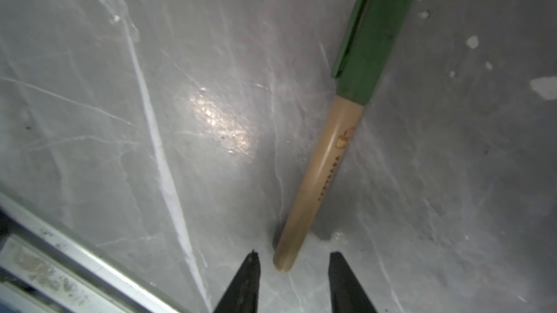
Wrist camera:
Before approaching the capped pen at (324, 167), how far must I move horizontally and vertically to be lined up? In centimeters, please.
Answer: 1.3 centimetres to the right and 4.0 centimetres up, then it's aligned.
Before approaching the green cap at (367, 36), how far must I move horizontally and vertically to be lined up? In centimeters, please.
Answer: 2.7 centimetres to the right and 8.3 centimetres up, then it's aligned.
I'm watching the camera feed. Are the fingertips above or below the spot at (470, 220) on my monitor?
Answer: The fingertips appear below the spot at (470, 220) in the shot.
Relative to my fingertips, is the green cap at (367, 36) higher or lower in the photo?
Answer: In the photo, the green cap at (367, 36) appears higher than the fingertips.
